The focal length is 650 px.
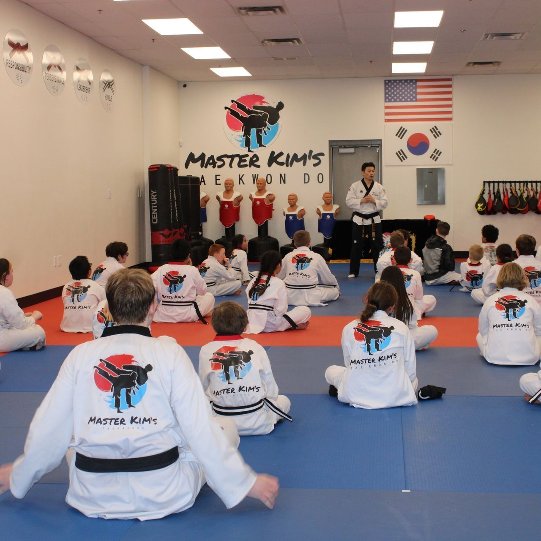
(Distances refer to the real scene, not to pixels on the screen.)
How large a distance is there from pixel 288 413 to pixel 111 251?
369 cm

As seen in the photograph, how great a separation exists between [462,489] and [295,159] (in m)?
10.8

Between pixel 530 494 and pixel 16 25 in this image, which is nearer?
pixel 530 494

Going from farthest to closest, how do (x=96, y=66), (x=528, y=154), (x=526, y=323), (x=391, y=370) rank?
(x=528, y=154), (x=96, y=66), (x=526, y=323), (x=391, y=370)

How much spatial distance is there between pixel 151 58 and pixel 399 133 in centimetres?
503

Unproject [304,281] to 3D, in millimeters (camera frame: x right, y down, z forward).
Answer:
(410, 133, 7781)

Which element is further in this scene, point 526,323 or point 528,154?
point 528,154

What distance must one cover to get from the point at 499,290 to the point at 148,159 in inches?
325

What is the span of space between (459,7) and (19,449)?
710 centimetres

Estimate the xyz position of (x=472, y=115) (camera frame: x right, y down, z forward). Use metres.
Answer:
(3.97, -3.04, 12.82)

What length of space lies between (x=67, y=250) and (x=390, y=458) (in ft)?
22.5

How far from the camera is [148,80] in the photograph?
11.8 m

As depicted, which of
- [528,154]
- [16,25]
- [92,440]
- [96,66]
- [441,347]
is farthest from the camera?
[528,154]

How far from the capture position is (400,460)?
325cm

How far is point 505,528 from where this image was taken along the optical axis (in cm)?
252

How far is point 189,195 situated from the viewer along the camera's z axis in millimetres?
12016

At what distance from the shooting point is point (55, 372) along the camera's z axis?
5051 millimetres

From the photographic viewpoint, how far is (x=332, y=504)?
2773mm

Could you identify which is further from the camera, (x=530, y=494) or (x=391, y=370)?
(x=391, y=370)

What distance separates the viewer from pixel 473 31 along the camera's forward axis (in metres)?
9.20

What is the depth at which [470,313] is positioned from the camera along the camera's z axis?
7.26 meters

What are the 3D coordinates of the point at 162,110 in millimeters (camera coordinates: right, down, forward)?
(-2072, -3078, 12531)

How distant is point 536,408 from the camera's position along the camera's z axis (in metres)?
3.95
